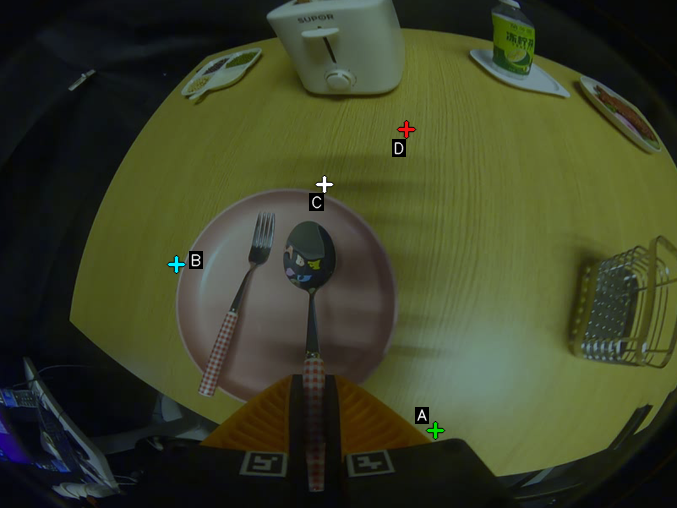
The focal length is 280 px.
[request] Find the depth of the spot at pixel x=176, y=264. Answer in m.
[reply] 0.290 meters
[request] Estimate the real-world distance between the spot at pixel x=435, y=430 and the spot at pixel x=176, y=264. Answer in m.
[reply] 0.344 meters
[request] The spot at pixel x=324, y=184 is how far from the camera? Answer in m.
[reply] 0.280 meters
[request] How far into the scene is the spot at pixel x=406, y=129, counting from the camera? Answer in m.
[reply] 0.282 meters
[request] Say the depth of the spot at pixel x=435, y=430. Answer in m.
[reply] 0.188 meters
